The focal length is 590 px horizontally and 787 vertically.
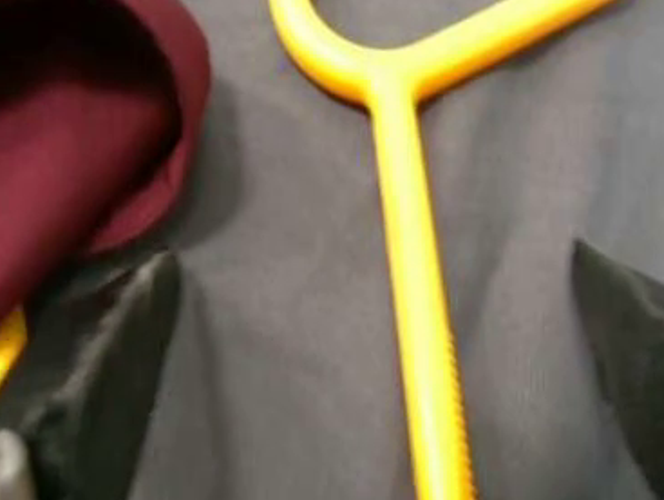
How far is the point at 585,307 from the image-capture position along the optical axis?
12.9 centimetres

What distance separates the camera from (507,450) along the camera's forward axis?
0.416 ft

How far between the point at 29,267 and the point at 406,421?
0.084 meters

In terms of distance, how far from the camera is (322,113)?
0.157 m

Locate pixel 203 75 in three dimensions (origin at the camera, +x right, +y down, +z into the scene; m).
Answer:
(-0.030, -0.031, 0.139)

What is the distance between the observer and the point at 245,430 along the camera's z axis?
0.409ft

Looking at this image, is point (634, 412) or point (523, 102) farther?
point (523, 102)

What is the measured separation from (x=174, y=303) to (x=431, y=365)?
5.6cm

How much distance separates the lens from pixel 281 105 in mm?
158

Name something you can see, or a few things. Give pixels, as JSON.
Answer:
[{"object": "hanger", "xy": [409, 265]}]

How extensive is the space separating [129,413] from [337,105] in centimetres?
8.5

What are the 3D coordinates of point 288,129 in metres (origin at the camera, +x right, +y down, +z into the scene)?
(-0.012, -0.023, 0.155)

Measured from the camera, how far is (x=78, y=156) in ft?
0.424

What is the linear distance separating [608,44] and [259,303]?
0.118 meters

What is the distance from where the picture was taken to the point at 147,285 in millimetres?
112

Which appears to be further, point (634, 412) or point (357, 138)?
point (357, 138)

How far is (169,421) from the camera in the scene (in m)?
0.125
